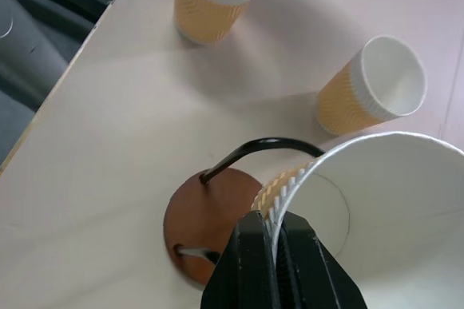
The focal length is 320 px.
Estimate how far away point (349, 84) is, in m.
0.279
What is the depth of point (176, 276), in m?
0.264
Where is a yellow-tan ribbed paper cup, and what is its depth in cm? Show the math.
Location: (384, 60)
Edges: (344, 66), (397, 117)
Span in the image = √((397 - 344)² + (117 - 66)²) = 74 px
Actual span ≈ 6.6 cm
Depth = focal length × actual span / span in the image = 320 × 6.6 / 74 = 28.5 cm
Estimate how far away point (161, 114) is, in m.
0.278
